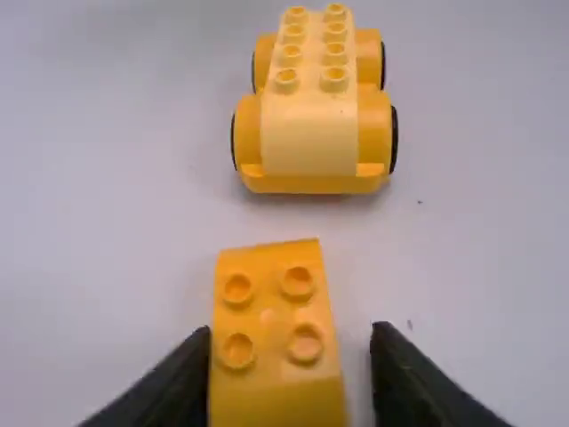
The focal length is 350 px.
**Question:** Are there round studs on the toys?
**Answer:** Yes, both toys have round studs on top.

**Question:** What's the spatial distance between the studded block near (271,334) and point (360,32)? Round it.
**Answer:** 13 centimetres

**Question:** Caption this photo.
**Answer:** Two yellow studded toy pieces, one with wheels, sit on a pale surface.

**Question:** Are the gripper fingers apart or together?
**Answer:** Apart

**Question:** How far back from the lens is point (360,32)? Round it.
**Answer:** 15 centimetres

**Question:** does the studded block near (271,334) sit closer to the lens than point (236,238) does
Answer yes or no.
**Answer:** Yes

